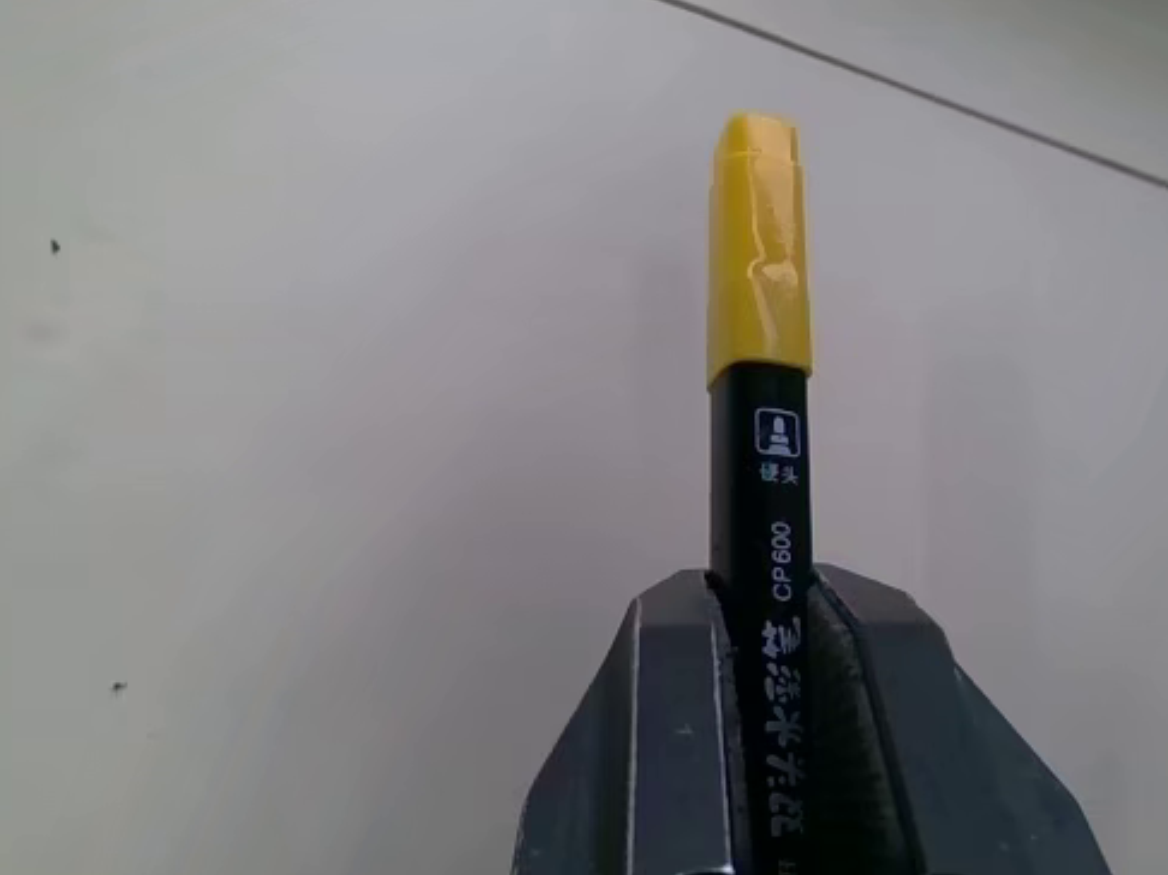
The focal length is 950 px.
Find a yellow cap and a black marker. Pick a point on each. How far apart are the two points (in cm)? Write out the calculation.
Yellow cap: pixel (760, 239), depth ≈ 10.2 cm
Black marker: pixel (779, 695), depth ≈ 8.5 cm
Difference in the image plane ≈ 4.6 cm
Depth difference = 10.2 - 8.5 = 1.7 cm
Straight-line distance = √(difference in the image plane² + depth difference²) = √(4.6² + 1.7²) = 4.9 cm
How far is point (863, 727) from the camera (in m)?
0.070
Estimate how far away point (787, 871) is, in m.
0.080
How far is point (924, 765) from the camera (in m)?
0.065
